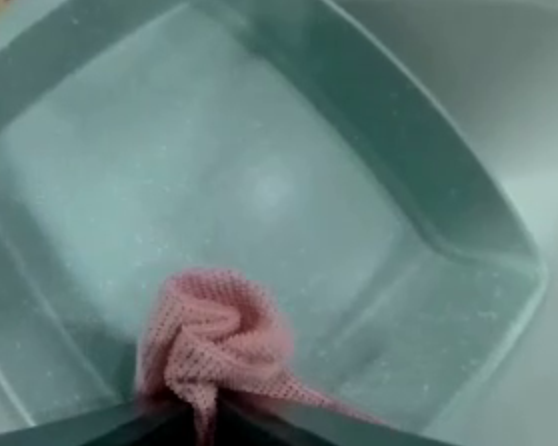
Operator: Check whether the distance from the camera to the pan at pixel 215,159 is below 7.2cm. Reply YES or NO.
Robot: NO
Operator: which one is more distant pixel 119,37 or pixel 5,197
Robot: pixel 119,37
Operator: is pixel 397,149 further away than 19cm from cam
Reply YES or NO.
Robot: NO
Operator: Tell me the distance from the camera to pixel 81,353.
Robot: 9cm
Operator: Depth reading at pixel 389,167?
Robot: 13cm
Operator: How far is pixel 185,115 from me, looking through this camera?
Robot: 12cm
Operator: Give the 3D distance separating the pan at pixel 215,159 and pixel 119,37.
Robot: 8cm
